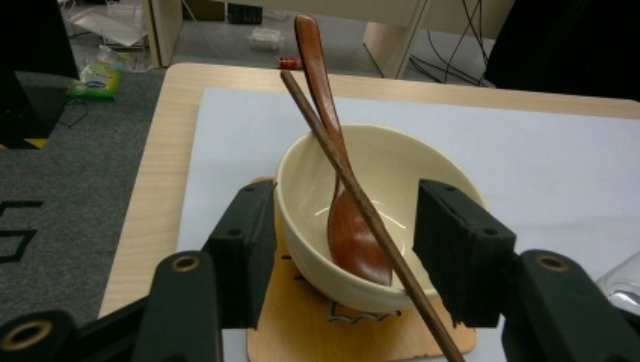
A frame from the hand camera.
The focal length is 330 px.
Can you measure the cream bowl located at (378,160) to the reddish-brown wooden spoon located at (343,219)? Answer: 0.058 m or so.
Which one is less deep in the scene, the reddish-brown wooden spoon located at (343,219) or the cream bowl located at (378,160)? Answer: It looks like the reddish-brown wooden spoon is nearer.
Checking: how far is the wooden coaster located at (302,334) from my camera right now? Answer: About 0.185 m from the camera.
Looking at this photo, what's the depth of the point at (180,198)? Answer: Close to 0.261 m.
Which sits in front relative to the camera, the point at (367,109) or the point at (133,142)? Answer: The point at (367,109), by the look of it.
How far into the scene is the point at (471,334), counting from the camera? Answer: Around 0.201 m.
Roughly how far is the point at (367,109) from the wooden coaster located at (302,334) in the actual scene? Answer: The distance is about 0.253 m.
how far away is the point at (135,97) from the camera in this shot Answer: Somewhere near 1.355 m.
